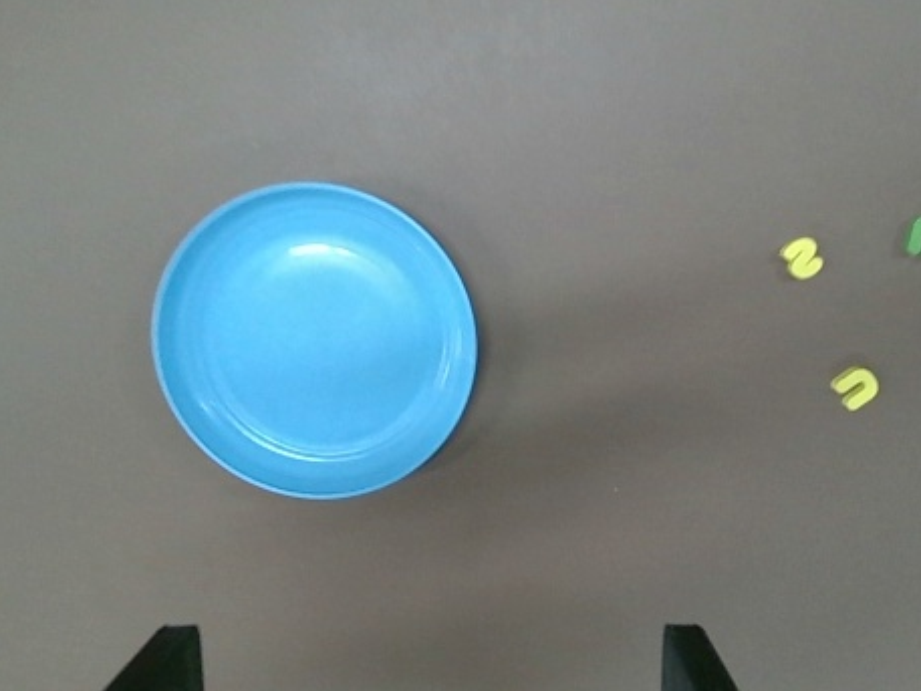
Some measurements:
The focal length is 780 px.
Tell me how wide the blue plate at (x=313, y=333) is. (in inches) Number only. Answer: 7.9
